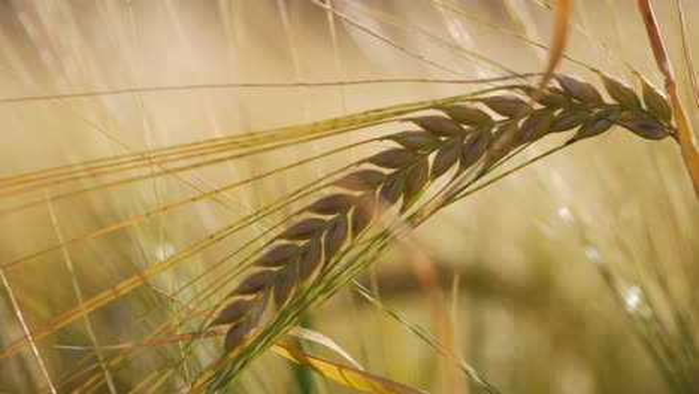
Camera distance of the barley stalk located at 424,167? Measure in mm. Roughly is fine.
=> 261 millimetres
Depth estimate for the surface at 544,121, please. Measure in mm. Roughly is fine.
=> 266 millimetres
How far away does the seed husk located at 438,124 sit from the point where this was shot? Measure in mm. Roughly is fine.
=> 262 millimetres
